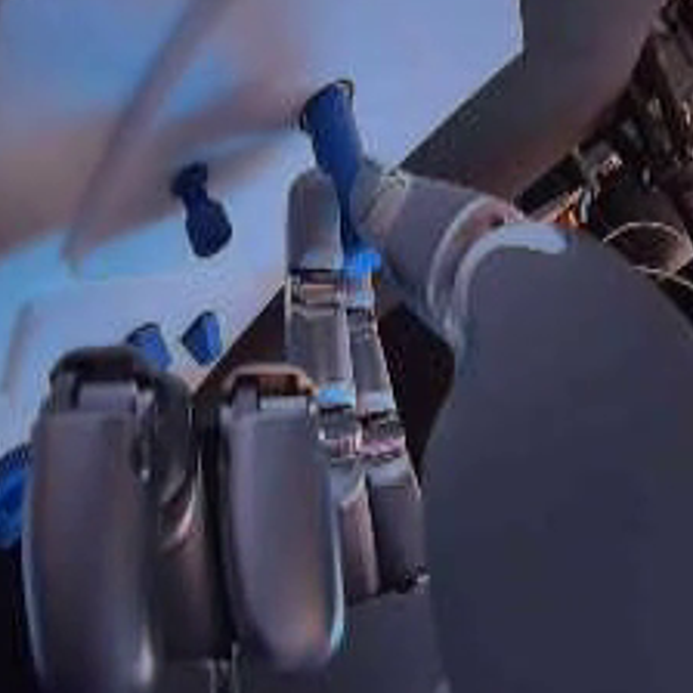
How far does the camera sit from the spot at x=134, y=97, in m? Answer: 0.092 m.
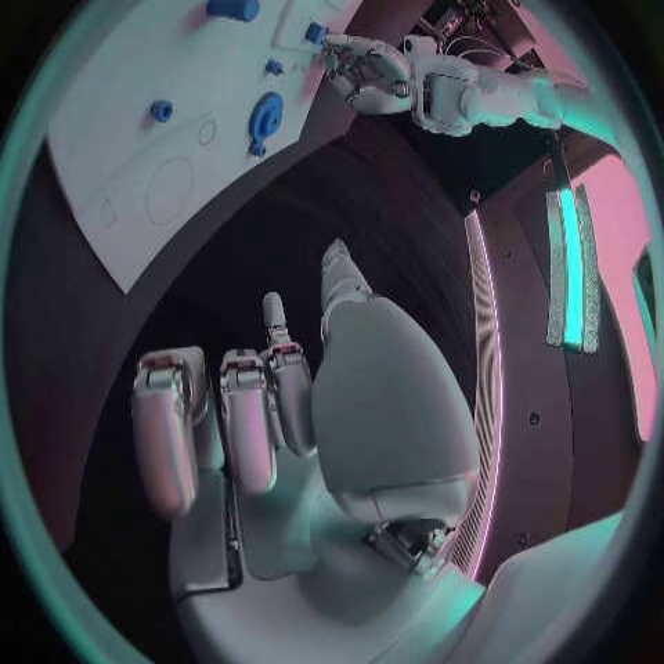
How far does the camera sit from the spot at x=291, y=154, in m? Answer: 0.349 m.
